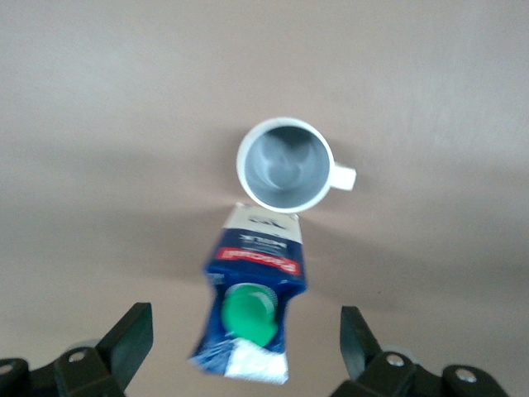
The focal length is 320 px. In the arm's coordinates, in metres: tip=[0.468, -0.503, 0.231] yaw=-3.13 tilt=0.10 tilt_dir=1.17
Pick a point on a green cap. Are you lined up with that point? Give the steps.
Green cap: at (249, 305)
Going straight down, the gripper lands at: (254, 279)
Offset right in the image ≈ -0.003 m
Offset up in the image ≈ -0.013 m
Image right, in the arm's axes = (cos(yaw), sin(yaw)) = (cos(-3.13), sin(-3.13)) = (-1.000, -0.012)
Image up, in the arm's axes = (-sin(yaw), cos(yaw)) = (0.012, -1.000)
Move = offset right * image right + offset up * image up = -0.003 * (-1.000, -0.012) + (-0.013) * (0.012, -1.000) = (0.003, 0.013) m
New position = tip + move = (0.468, -0.503) + (0.003, 0.013) = (0.471, -0.490) m
Distance to move = sqrt(0.003^2 + 0.013^2) = 0.013 m
Lined up (within 0.02 m)? 0.013 < 0.02, so yes
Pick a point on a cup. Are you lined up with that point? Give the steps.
Cup: at (287, 169)
Going straight down, the gripper lands at: (254, 279)
Offset right in the image ≈ 0.027 m
Offset up in the image ≈ 0.062 m
Image right, in the arm's axes = (cos(yaw), sin(yaw)) = (cos(-3.13), sin(-3.13)) = (-1.000, -0.012)
Image up, in the arm's axes = (-sin(yaw), cos(yaw)) = (0.012, -1.000)
Move = offset right * image right + offset up * image up = 0.027 * (-1.000, -0.012) + 0.062 * (0.012, -1.000) = (-0.026, -0.062) m
New position = tip + move = (0.468, -0.503) + (-0.026, -0.062) = (0.442, -0.565) m
Distance to move = sqrt((-0.026)^2 + (-0.062)^2) = 0.067 m
Lined up (within 0.02 m)? 0.067 >= 0.02, so no
